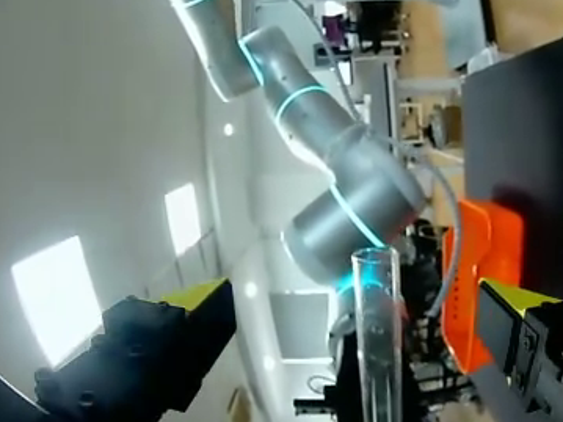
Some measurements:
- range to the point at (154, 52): 106.1 in
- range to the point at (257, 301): 205.9 in
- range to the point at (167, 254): 116.1 in
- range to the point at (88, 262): 75.0 in
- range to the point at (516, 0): 46.2 in
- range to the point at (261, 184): 213.7 in
